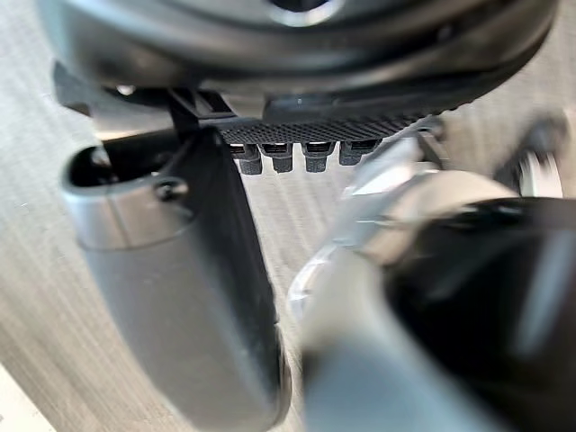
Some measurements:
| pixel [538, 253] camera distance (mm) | 95 |
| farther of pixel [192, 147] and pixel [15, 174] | pixel [15, 174] |
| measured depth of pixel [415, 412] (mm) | 70 |
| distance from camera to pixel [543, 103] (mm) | 528 |
